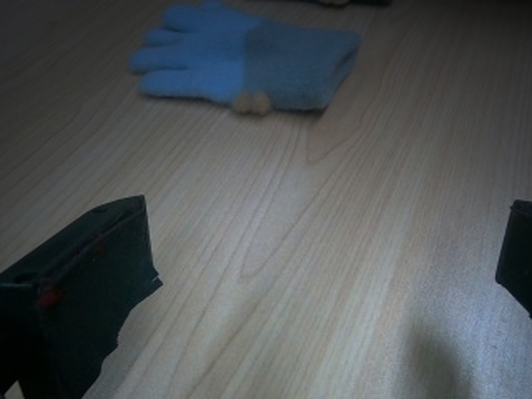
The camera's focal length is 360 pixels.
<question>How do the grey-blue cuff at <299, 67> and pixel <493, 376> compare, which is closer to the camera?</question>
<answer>Pixel <493, 376> is the nearer one.</answer>
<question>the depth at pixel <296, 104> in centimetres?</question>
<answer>Roughly 17.1cm from the viewpoint.</answer>
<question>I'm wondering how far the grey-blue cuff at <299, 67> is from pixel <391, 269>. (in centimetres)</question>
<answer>About 10.3cm apart.</answer>
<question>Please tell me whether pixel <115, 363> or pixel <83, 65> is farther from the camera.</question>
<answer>It would be pixel <83, 65>.</answer>
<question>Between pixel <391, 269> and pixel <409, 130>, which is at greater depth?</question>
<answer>pixel <409, 130></answer>
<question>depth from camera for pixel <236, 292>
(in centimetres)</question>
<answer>Its depth is about 12.6cm.</answer>
